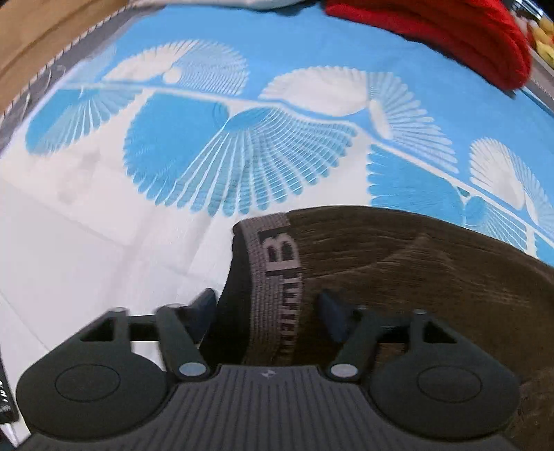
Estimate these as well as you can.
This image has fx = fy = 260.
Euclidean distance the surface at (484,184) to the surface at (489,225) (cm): 6.3
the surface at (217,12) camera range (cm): 42.2
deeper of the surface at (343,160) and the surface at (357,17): surface at (357,17)
